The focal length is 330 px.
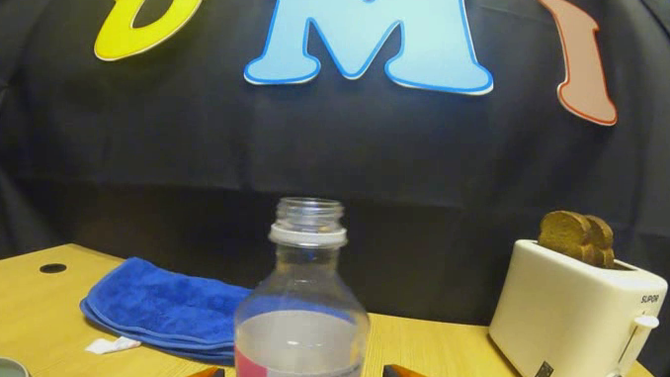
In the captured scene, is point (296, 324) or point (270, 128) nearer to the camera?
point (296, 324)

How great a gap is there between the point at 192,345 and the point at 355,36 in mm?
480

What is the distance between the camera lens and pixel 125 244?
1.602 ft

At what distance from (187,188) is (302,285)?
41.6 cm

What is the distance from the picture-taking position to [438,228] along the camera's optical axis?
390 mm

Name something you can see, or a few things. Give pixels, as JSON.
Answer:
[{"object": "water bottle", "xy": [299, 349]}]

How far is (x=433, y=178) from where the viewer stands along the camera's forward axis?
39.4 centimetres

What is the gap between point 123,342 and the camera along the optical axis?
22.8cm

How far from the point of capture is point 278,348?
0.308 ft

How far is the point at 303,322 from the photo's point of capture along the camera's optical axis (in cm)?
9.8

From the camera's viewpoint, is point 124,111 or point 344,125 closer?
point 344,125

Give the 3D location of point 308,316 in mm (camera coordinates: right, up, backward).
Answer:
(-8, -48, -99)

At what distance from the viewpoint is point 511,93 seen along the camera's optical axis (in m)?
0.39

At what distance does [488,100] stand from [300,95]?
257 mm

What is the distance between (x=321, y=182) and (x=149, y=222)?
1.012 ft

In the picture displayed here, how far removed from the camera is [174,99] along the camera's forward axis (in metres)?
0.47

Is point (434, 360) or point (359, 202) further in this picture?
point (359, 202)

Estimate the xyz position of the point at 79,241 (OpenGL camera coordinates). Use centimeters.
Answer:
(-54.9, -10.6, -51.7)
